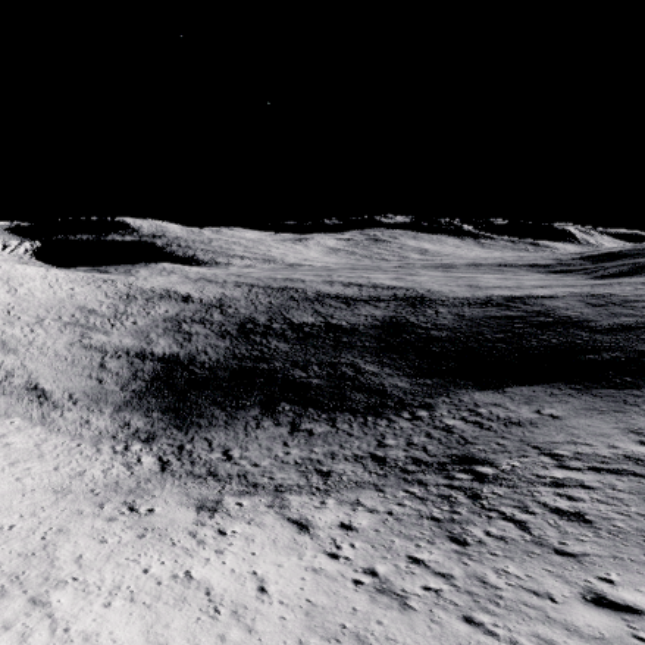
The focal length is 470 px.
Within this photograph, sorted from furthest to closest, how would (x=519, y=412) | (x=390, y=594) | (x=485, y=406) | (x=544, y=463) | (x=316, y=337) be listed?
(x=316, y=337) → (x=485, y=406) → (x=519, y=412) → (x=544, y=463) → (x=390, y=594)

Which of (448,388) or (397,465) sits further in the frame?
(448,388)

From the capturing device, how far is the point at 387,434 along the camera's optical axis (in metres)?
33.8

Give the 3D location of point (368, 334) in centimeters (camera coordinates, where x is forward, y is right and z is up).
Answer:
(6369, 628, -168)

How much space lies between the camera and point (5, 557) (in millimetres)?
18064

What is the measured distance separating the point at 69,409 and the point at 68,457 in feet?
42.2

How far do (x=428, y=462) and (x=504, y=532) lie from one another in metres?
10.0

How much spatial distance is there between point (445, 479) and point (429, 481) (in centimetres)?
83

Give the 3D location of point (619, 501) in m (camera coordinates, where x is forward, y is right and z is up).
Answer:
(18.66, 11.90, -7.19)

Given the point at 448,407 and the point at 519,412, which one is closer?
the point at 519,412

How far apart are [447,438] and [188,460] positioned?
59.6ft

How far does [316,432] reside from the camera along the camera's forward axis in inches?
1432

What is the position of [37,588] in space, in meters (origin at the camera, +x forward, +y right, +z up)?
(15.36, -9.07, -8.51)

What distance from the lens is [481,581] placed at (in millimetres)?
14242

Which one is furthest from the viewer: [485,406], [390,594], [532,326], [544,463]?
[532,326]

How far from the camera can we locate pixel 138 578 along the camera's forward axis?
53.2ft

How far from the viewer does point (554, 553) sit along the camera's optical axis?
15.4 meters

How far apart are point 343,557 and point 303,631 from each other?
4724mm

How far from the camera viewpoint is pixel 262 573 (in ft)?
53.1

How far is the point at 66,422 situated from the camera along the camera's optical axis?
1708 inches

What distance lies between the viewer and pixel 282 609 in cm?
1370

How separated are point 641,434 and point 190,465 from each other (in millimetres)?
28011

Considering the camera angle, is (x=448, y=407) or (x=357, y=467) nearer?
(x=357, y=467)
